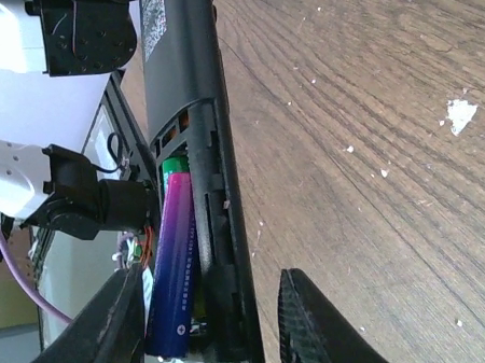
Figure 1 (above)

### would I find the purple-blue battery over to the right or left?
left

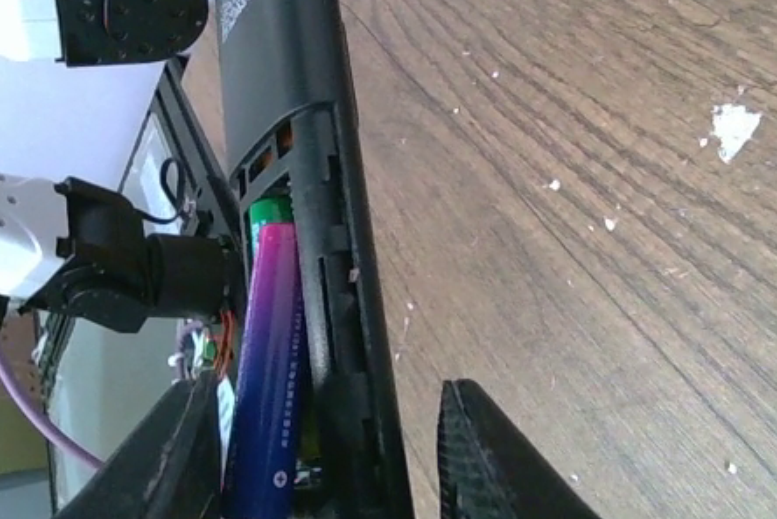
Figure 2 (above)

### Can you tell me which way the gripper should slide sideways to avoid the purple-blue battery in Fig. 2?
right

